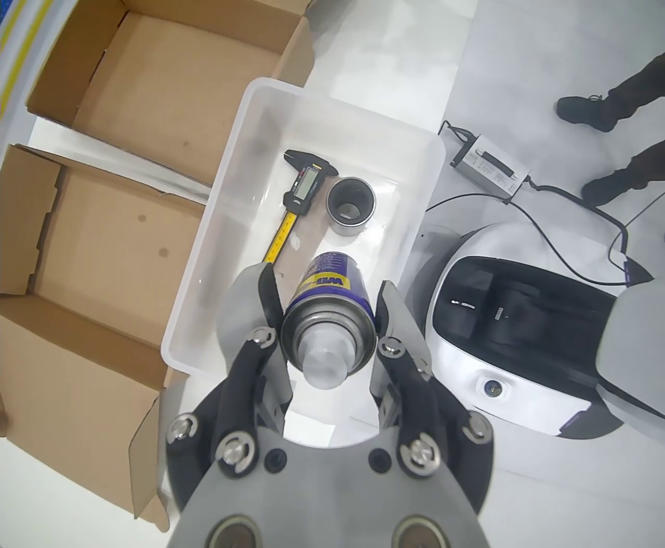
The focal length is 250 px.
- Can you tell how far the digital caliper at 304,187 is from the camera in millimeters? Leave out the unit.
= 309
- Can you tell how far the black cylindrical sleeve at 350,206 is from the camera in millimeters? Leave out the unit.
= 261
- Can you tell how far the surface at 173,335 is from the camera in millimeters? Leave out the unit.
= 247
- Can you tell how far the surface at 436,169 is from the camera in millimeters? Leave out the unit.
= 226
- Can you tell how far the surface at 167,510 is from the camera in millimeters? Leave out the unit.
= 342
